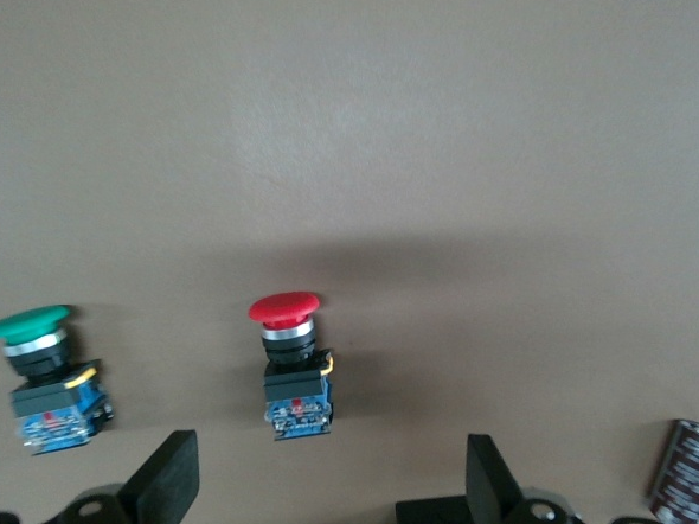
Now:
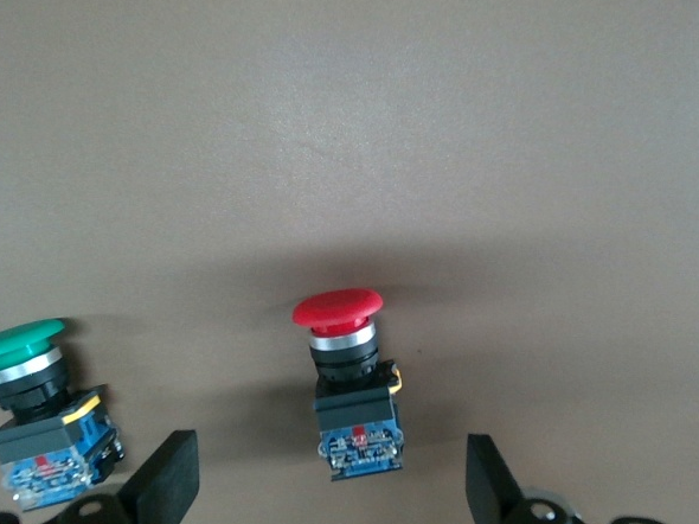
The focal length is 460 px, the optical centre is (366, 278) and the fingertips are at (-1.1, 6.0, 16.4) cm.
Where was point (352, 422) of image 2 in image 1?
[292, 395]
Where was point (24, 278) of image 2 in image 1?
[36, 272]
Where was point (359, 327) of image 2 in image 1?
[300, 323]
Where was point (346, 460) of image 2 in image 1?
[286, 425]
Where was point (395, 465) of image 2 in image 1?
[324, 430]
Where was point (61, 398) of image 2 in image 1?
[64, 368]
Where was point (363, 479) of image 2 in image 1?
[299, 440]
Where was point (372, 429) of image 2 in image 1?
[307, 402]
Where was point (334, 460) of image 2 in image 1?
[277, 424]
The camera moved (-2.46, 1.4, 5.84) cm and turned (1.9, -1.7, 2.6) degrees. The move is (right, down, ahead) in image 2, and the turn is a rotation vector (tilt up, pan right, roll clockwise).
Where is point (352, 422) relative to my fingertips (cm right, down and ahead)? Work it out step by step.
Same point in image 1: (292, 395)
Lens distortion: small
With the camera's turn undone = (292, 395) rotated by (-1.9, 1.7, -2.6) degrees = (311, 414)
Parallax in x = 311 - 352 = -41 px
Pixels from centre = 311 - 366 = -55 px
Depth = (focal length * move right - pixels from centre * move ahead) / parallax = (460 * (-2.46) - (-55) * 5.84) / (-41) = (-1131.6 - (-321.2)) / (-41) = -810.4 / (-41) = 19.8 cm
Right of the camera = (x - centre x) * depth / focal length = (352 - 366) * 19.8 / 460 = -0.6 cm
Down from the camera = (y - centre y) * depth / focal length = (422 - 278) * 19.8 / 460 = 6.2 cm
From the fingertips = (right, down, depth) - fingertips = (-0.6, 6.2, 19.8) - (-1.1, 6.0, 16.4) = (0.5, 0.2, 3.4) cm
Between the fingers? no
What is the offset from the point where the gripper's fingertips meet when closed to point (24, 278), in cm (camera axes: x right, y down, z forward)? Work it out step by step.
Same point in image 1: (36, 272)
Lens distortion: small
With the camera's turn undone = (36, 272) rotated by (-1.9, 1.7, -2.6) degrees = (56, 302)
Parallax in x = 56 - 24 = 32 px
Pixels from centre = 56 - 366 = -310 px
Depth = (focal length * move right - pixels from centre * move ahead) / parallax = (460 * (-2.46) - (-310) * 5.84) / 32 = (-1131.6 - (-1810.4)) / 32 = 678.8 / 32 = 21.2 cm
Right of the camera: about -16.0 cm
Down from the camera: about 0.0 cm
From the fingertips = (right, down, depth) - fingertips = (-16.0, 0.0, 21.2) - (-1.1, 6.0, 16.4) = (-14.9, -6.0, 4.8) cm
Between the fingers? no
